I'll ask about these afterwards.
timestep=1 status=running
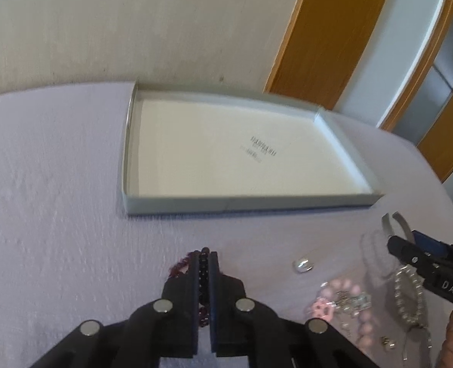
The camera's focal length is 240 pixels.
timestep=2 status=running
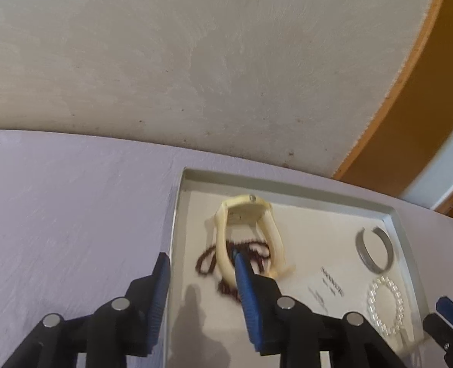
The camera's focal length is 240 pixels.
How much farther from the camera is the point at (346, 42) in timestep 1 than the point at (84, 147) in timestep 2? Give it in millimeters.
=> 102 millimeters
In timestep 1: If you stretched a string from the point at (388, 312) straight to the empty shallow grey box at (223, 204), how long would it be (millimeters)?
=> 210 millimeters
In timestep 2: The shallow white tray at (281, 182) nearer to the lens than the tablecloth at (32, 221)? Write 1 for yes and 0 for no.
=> 0
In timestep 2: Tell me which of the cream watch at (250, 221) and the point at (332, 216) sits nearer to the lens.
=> the cream watch at (250, 221)
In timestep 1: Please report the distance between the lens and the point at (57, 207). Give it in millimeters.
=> 159 millimeters
